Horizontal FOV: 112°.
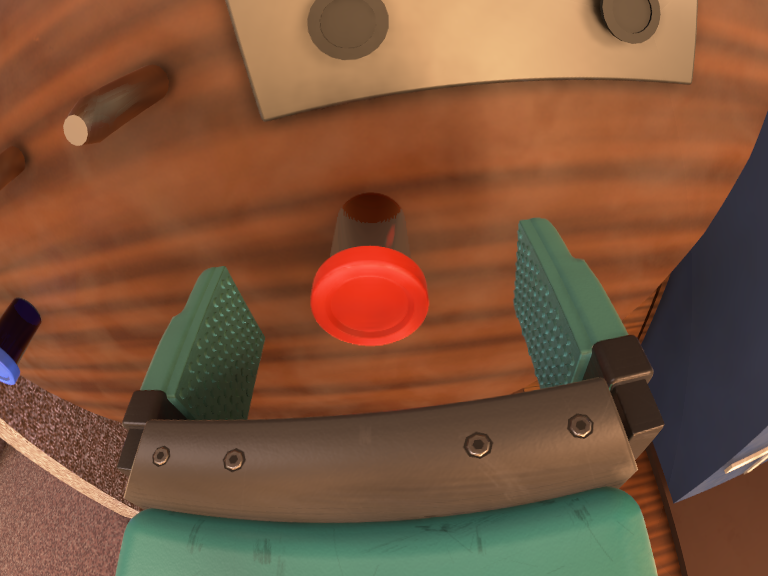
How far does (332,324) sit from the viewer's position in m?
0.14

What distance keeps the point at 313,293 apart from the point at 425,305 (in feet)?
0.12

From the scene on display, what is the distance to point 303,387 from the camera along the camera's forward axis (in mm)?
263

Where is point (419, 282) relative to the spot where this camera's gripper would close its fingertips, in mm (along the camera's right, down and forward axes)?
(14, -1, -6)

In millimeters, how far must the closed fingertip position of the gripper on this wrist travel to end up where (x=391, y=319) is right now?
15

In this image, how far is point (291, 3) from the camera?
0.10 metres

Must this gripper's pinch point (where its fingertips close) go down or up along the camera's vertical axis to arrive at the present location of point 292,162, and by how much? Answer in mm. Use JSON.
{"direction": "up", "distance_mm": 51}

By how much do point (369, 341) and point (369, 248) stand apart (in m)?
0.04

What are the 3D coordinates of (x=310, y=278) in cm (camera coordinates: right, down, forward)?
(-3.7, -0.5, 19.6)

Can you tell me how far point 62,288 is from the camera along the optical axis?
0.20 metres

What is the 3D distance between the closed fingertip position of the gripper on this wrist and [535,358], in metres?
0.06

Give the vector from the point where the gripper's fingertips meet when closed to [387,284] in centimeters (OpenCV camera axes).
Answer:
(0.4, 0.0, -0.4)

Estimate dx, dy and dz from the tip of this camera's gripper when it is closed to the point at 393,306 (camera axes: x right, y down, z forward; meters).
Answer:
(0.006, 0.007, 0.003)

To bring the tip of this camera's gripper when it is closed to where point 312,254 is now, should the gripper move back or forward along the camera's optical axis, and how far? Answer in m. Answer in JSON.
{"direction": "forward", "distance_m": 0.054}

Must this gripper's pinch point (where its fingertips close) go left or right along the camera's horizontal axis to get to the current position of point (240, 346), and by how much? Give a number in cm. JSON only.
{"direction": "left", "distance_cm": 4.6}

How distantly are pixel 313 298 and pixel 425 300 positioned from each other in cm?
3.7

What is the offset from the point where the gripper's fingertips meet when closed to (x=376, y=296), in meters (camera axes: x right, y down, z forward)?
(0.000, 0.004, -0.001)

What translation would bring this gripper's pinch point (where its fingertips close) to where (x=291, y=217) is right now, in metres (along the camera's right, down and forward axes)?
(-0.039, -0.031, 0.040)

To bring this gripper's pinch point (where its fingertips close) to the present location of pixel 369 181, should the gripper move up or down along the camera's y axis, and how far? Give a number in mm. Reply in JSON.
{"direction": "up", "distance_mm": 44}

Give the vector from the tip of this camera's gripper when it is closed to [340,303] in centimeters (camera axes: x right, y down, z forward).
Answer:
(-1.2, 0.6, 0.1)
